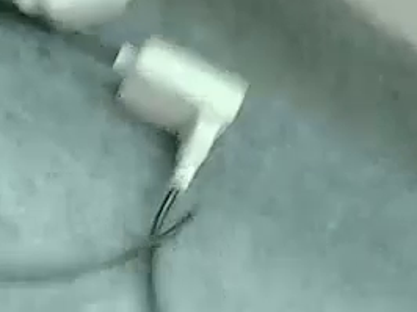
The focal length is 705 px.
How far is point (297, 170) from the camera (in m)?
0.31
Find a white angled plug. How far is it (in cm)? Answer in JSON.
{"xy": [178, 91], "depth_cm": 29.1}
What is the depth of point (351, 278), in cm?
30.0
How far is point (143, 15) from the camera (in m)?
0.32
